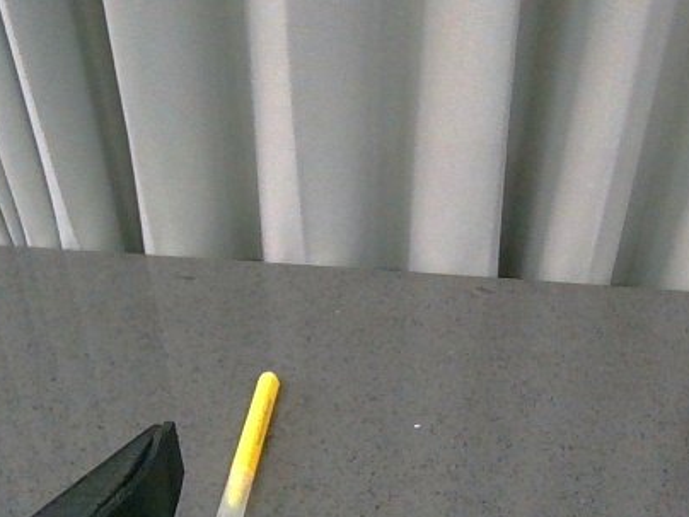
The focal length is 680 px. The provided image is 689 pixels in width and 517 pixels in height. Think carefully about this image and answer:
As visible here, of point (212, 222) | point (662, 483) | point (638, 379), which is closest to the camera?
point (662, 483)

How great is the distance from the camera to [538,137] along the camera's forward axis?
0.635 meters

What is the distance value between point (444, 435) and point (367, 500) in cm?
8.1

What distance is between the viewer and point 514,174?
663 millimetres

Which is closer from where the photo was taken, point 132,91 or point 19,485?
point 19,485

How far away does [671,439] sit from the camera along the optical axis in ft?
1.514

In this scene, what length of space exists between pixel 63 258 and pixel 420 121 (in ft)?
1.254

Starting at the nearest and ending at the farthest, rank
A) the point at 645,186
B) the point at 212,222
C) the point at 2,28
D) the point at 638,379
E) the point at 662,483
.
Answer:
the point at 662,483, the point at 638,379, the point at 2,28, the point at 645,186, the point at 212,222

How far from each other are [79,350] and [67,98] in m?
0.239

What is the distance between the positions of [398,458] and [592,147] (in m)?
0.335

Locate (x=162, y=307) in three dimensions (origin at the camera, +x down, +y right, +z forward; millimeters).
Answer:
(45, -162, 619)

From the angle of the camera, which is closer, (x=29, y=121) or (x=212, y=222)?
(x=29, y=121)

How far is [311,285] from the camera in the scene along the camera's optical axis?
2.165ft

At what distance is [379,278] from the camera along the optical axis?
0.677m

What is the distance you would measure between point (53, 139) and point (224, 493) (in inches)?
15.48

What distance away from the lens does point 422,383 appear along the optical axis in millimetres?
519

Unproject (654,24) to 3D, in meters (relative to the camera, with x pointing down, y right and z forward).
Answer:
(-0.189, 0.250, 0.547)

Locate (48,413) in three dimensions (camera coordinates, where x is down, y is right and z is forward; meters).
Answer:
(0.111, -0.210, 0.488)

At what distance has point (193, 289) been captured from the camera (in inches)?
25.58

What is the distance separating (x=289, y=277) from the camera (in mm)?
675

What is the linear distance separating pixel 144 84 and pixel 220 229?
164 millimetres

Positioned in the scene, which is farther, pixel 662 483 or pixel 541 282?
pixel 541 282

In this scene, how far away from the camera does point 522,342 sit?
0.574m
